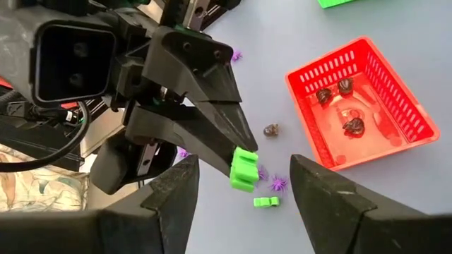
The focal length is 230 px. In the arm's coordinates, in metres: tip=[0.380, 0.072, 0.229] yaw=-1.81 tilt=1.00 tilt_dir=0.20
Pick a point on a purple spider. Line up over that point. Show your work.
Purple spider: pixel (280, 185)
Where the gripper would land: (246, 164)
Error right in the picture ≈ -0.066 m (measured in the arm's xy plane; from this camera angle, the point appears right of the landing spot)
Error up in the picture ≈ 0.047 m (measured in the arm's xy plane; from this camera angle, the point appears below the landing spot)
Picture right, in the arm's axes = (cos(yaw), sin(yaw)) = (cos(-1.81), sin(-1.81)) = (-0.237, -0.972)
Picture up, in the arm's axes = (-sin(yaw), cos(yaw)) = (0.972, -0.237)
Move = error right × picture right + error up × picture up = -0.066 × (-0.237, -0.972) + 0.047 × (0.972, -0.237) = (0.061, 0.053) m
Goal = tip + move = (0.380, 0.072) + (0.061, 0.053) = (0.441, 0.125) m
Length of the move = √(0.061² + 0.053²) = 0.081 m
Lined up before moving (within 0.02 m)? 0.081 ≥ 0.02, so no
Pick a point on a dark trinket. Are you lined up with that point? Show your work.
Dark trinket: pixel (354, 126)
Where the gripper would land: (246, 164)
Error right in the picture ≈ 0.046 m
Error up in the picture ≈ 0.106 m
Picture right, in the arm's axes = (cos(yaw), sin(yaw)) = (cos(-1.81), sin(-1.81)) = (-0.237, -0.972)
Picture up, in the arm's axes = (-sin(yaw), cos(yaw)) = (0.972, -0.237)
Move = error right × picture right + error up × picture up = 0.046 × (-0.237, -0.972) + 0.106 × (0.972, -0.237) = (0.092, -0.070) m
Goal = tip + move = (0.380, 0.072) + (0.092, -0.070) = (0.472, 0.002) m
Length of the move = √(0.092² + (-0.070)²) = 0.116 m
Lined up (within 0.02 m)? 0.116 ≥ 0.02, so no
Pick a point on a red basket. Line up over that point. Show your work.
Red basket: pixel (382, 102)
Where the gripper would land: (246, 164)
Error right in the picture ≈ 0.086 m
Error up in the picture ≈ 0.134 m
Picture right, in the arm's axes = (cos(yaw), sin(yaw)) = (cos(-1.81), sin(-1.81)) = (-0.237, -0.972)
Picture up, in the arm's axes = (-sin(yaw), cos(yaw)) = (0.972, -0.237)
Move = error right × picture right + error up × picture up = 0.086 × (-0.237, -0.972) + 0.134 × (0.972, -0.237) = (0.110, -0.115) m
Goal = tip + move = (0.380, 0.072) + (0.110, -0.115) = (0.490, -0.043) m
Length of the move = √(0.110² + (-0.115)²) = 0.159 m
Lined up before moving (within 0.02 m)? 0.159 ≥ 0.02, so no
